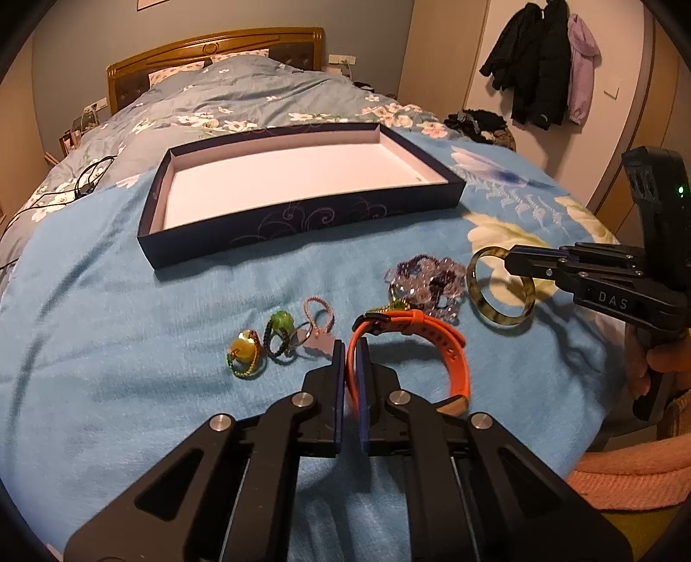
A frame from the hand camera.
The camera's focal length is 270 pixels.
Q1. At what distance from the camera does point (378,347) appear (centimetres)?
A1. about 14.8cm

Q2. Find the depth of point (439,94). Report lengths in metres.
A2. about 1.762m

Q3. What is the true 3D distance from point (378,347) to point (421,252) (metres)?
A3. about 0.093m

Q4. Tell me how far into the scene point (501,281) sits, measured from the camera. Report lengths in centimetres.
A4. about 19.7cm

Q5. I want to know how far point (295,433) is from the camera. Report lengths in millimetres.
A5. about 63mm

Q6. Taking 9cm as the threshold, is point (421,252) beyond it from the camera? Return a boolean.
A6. true

